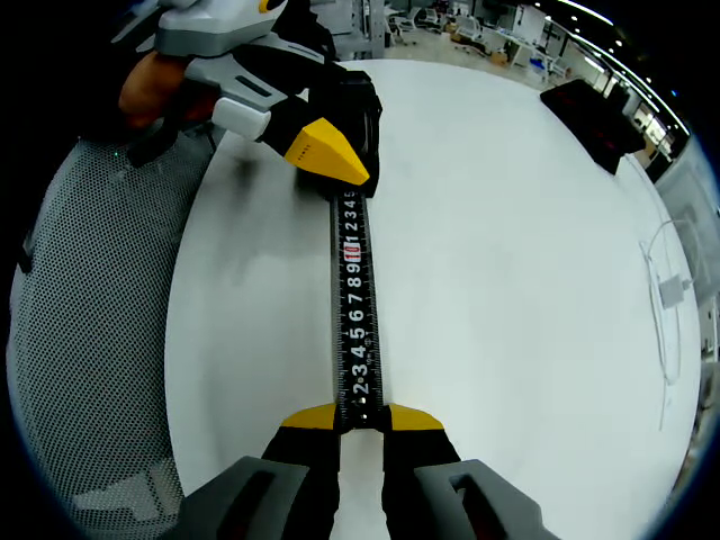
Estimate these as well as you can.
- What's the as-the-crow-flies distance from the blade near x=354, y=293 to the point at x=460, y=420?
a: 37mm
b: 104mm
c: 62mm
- b: 104mm
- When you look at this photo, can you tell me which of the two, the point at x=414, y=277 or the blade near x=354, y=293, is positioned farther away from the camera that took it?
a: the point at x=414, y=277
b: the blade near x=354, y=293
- a: the point at x=414, y=277
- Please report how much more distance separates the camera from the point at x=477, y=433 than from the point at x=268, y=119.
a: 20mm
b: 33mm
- a: 20mm
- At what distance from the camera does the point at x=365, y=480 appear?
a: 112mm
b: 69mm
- a: 112mm
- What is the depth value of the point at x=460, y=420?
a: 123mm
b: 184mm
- a: 123mm
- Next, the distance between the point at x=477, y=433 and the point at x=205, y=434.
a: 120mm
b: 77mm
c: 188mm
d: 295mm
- c: 188mm
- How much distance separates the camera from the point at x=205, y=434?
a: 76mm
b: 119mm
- b: 119mm
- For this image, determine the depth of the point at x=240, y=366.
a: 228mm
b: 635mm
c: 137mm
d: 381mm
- c: 137mm
